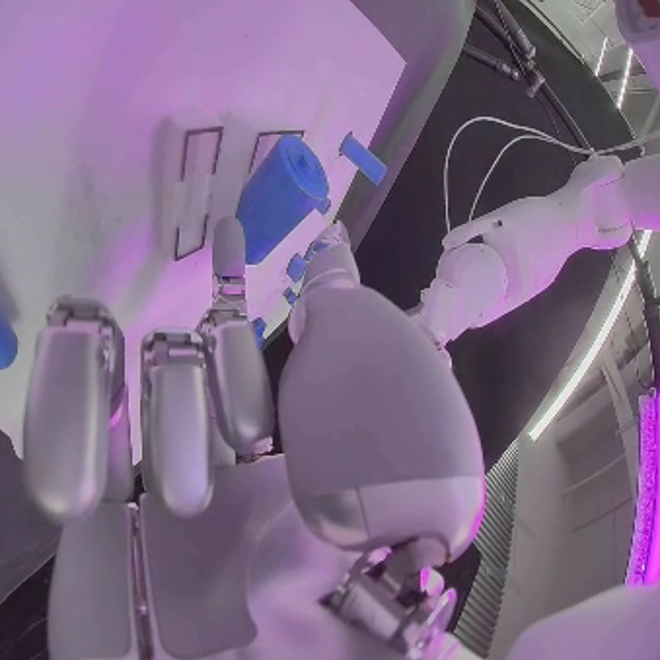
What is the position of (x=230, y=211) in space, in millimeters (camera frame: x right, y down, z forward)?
(-49, -49, 121)

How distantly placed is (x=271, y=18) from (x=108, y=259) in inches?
4.43

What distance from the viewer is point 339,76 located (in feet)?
0.491

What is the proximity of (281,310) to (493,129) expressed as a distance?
65.4 centimetres

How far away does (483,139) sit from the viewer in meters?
0.564

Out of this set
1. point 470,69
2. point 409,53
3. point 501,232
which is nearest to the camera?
point 409,53

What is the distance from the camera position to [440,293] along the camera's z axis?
32.0 centimetres

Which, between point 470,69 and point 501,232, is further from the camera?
point 470,69

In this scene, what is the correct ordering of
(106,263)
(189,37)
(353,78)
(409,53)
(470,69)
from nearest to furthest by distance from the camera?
1. (189,37)
2. (106,263)
3. (353,78)
4. (409,53)
5. (470,69)

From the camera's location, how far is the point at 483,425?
1.042m

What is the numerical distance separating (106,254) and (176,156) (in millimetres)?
46

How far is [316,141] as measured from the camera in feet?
0.577

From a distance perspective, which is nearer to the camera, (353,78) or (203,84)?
(203,84)

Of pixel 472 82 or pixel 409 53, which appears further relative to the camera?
pixel 472 82

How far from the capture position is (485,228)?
323 mm

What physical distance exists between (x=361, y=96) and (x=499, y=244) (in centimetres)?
24.2

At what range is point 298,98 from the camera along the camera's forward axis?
0.130 m

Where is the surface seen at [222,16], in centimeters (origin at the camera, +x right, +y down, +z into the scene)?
(-3.4, -9.2, 6.3)

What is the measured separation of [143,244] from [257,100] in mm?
80

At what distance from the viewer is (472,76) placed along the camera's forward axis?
49.5cm

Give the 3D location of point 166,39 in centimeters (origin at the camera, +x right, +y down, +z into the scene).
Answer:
(-4.9, -7.6, 5.2)

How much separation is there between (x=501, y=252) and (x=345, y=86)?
10.56 inches

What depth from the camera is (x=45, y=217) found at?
0.048 m
